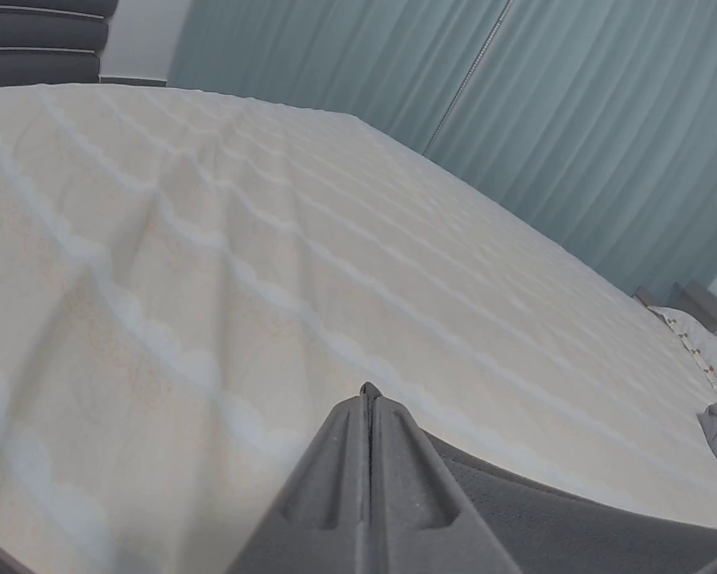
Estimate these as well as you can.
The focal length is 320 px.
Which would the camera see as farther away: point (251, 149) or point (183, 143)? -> Point (251, 149).
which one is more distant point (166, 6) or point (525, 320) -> Point (166, 6).
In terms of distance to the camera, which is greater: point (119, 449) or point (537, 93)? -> Point (537, 93).
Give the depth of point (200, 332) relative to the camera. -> Roughly 154 millimetres.
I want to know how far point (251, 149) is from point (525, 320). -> Roughly 402 millimetres.
